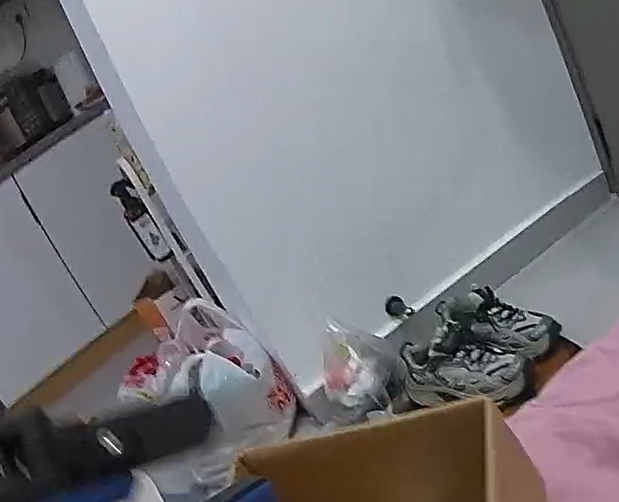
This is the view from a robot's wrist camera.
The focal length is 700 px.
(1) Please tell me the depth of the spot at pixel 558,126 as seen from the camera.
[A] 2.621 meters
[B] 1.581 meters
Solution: [B] 1.581 meters
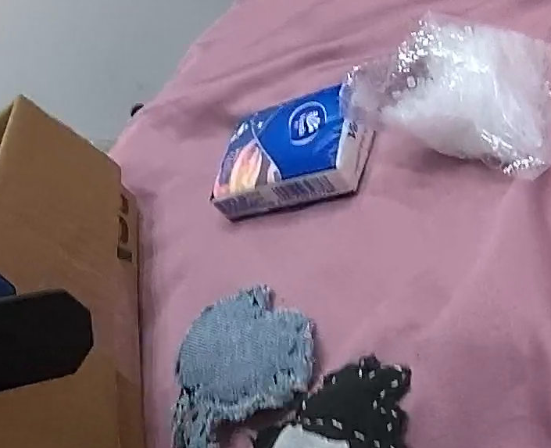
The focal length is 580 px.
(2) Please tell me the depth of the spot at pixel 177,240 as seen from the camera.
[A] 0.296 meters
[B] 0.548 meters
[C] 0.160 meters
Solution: [A] 0.296 meters
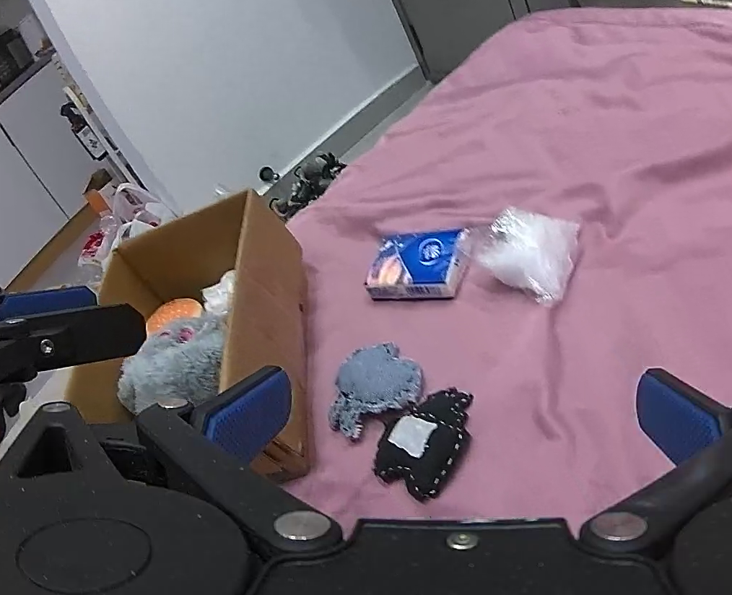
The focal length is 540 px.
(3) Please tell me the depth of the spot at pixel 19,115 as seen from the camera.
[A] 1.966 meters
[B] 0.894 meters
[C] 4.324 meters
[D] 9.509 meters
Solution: [A] 1.966 meters
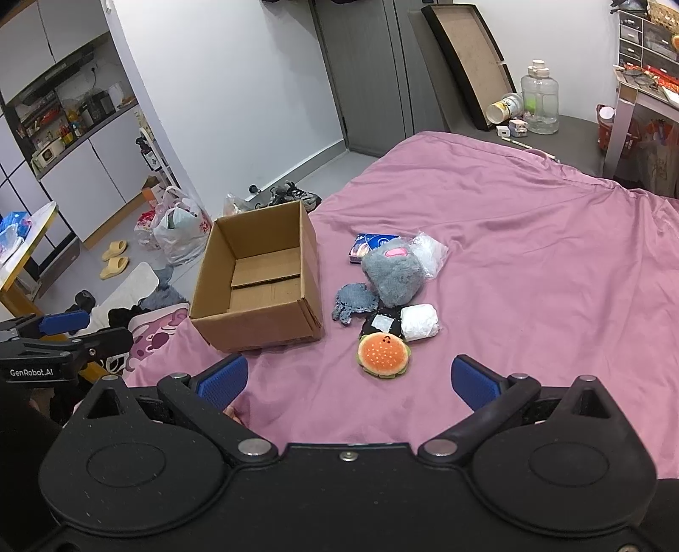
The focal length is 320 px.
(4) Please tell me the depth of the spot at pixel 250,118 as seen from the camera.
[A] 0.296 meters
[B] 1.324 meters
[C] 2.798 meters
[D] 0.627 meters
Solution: [B] 1.324 meters
